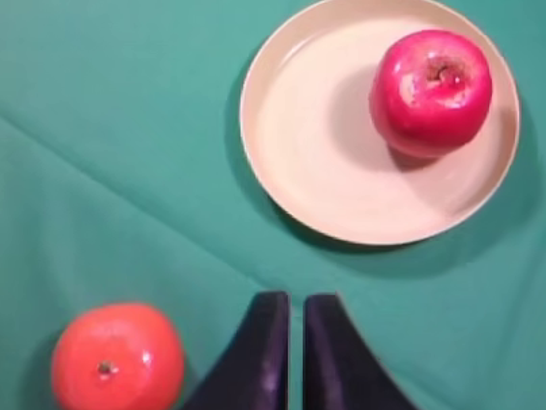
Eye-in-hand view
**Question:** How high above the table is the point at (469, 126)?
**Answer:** Its height is 2.3 in.

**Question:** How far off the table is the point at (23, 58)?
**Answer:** Its height is 0.0 in.

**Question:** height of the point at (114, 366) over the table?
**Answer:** It's 2.3 in up.

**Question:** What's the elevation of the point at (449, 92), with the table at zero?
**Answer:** Its height is 2.9 in.

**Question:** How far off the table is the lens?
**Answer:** It's 17.1 in up.

